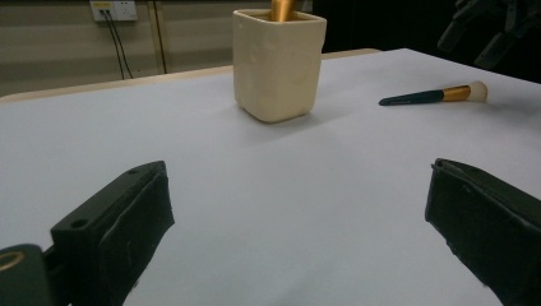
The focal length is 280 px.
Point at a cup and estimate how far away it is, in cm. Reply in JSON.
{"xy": [278, 61], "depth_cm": 27.3}
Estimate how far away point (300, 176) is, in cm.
24.1
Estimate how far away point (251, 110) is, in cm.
31.6
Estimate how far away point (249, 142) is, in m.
0.285
